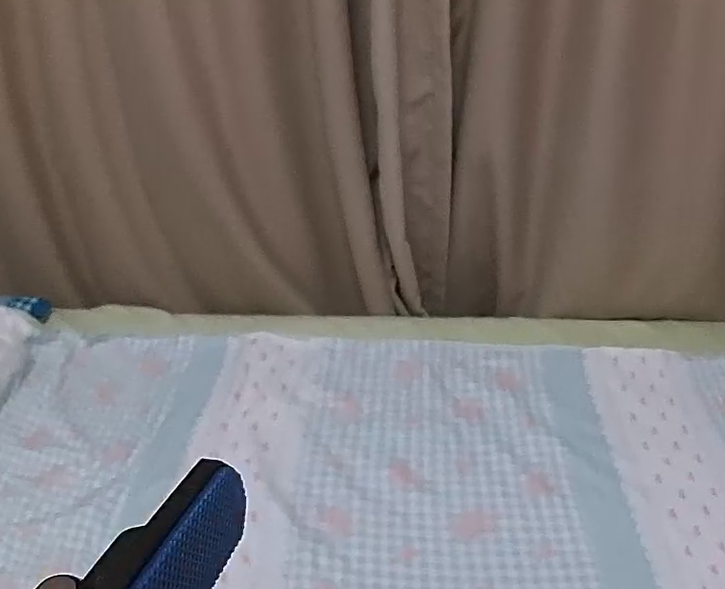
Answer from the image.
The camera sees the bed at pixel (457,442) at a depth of 78 cm.
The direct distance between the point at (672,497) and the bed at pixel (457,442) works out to 30 cm.
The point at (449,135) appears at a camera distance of 80 cm.
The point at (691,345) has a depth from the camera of 90 cm.
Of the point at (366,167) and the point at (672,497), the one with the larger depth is the point at (366,167).
